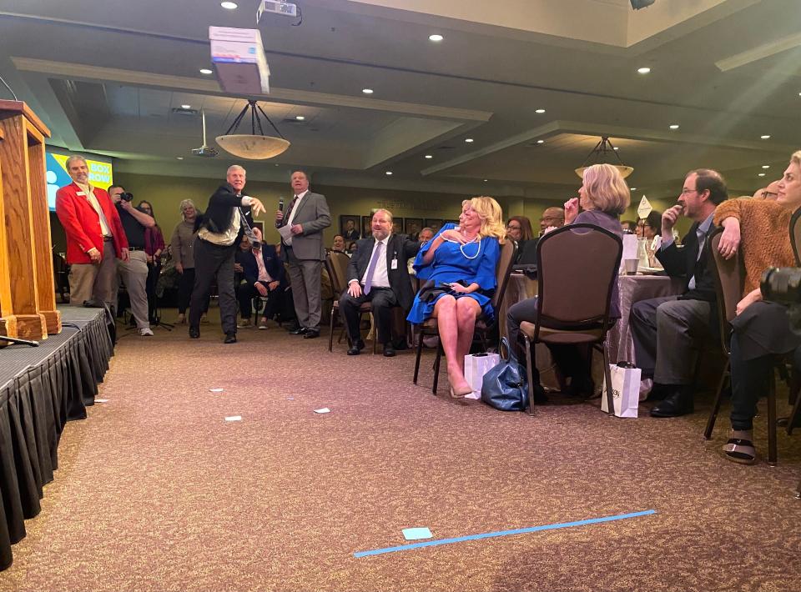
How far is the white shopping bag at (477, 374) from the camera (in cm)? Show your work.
Edge pixels: (477, 353), (477, 399)
True size ≈ 24.1 cm
Size in the image = 399 - 353 = 46 px
Focal length ≈ 560 px
Depth = focal length × true size / size in the image = 560 × 24.1 / 46 = 293.4 cm
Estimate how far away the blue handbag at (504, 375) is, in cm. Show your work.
Edge pixels: (504, 341), (504, 411)
True size ≈ 34.3 cm
Size in the image = 411 - 341 = 70 px
Depth = focal length × true size / size in the image = 560 × 34.3 / 70 = 274.4 cm
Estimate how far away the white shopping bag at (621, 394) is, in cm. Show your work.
Edge pixels: (619, 364), (619, 417)
True size ≈ 24.5 cm
Size in the image = 417 - 364 = 53 px
Depth = focal length × true size / size in the image = 560 × 24.5 / 53 = 258.9 cm
